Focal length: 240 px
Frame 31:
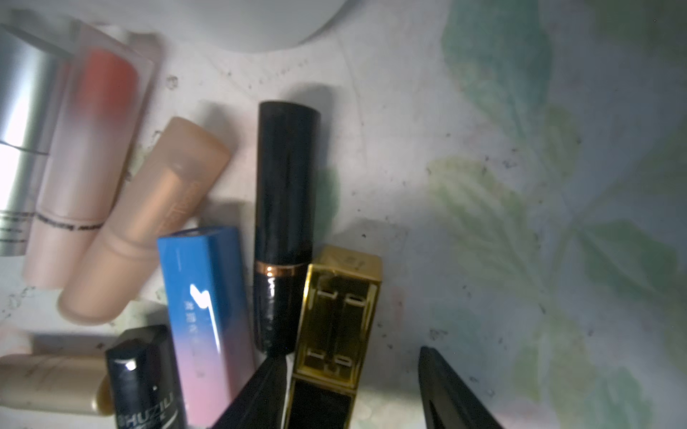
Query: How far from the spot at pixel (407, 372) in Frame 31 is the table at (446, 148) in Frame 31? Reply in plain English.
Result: 0.074 m or so.
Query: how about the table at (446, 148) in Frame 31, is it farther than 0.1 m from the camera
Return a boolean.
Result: False
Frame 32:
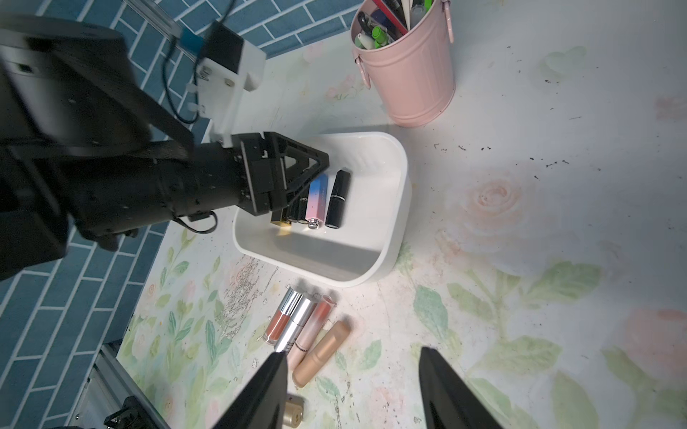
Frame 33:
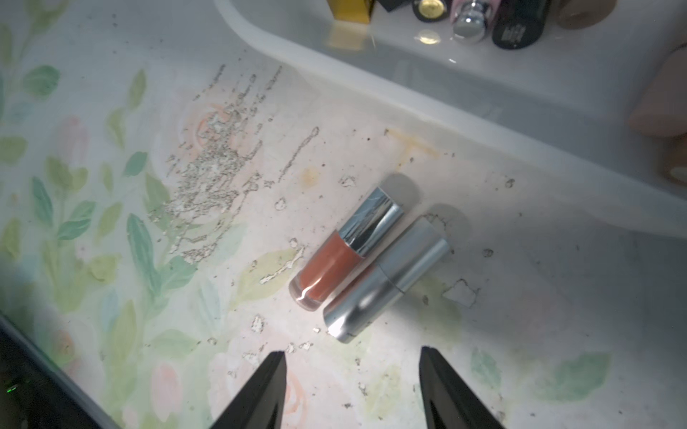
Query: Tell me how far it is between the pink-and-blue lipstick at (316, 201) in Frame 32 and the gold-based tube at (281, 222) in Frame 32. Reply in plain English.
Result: About 0.073 m, straight-line.
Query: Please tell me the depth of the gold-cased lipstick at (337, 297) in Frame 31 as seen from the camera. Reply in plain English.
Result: The gold-cased lipstick at (337, 297) in Frame 31 sits about 0.079 m away.
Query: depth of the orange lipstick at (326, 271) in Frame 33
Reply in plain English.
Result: Close to 0.128 m.
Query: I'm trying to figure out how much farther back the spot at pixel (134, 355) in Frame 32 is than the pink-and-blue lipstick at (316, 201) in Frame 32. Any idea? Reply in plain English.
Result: I'd say 0.151 m.
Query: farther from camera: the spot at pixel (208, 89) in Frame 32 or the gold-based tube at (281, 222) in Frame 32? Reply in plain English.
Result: The gold-based tube at (281, 222) in Frame 32 is more distant.
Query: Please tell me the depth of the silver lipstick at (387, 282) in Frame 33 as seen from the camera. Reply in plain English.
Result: It's roughly 0.122 m from the lens.
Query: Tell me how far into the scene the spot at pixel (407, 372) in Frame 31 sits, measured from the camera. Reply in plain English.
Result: Looks like 0.082 m.
